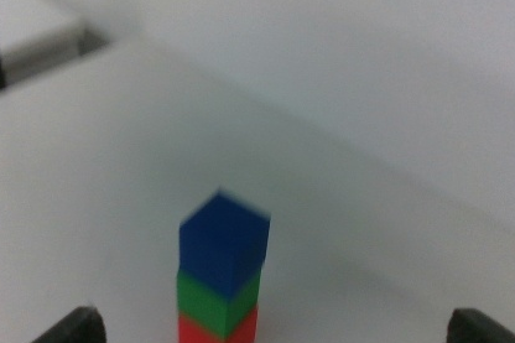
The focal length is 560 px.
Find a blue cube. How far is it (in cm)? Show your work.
Pixel: (225, 230)
Edges: (199, 280), (246, 205)
Size in pixels = √((246 - 199)² + (280 - 205)²) = 89 px
Actual size ≈ 6.7 cm
Distance from the camera = focal length × actual size / size in pixels = 560 × 6.7 / 89 = 42.2 cm
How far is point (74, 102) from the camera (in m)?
0.78
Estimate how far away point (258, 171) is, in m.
0.70
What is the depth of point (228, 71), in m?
0.85
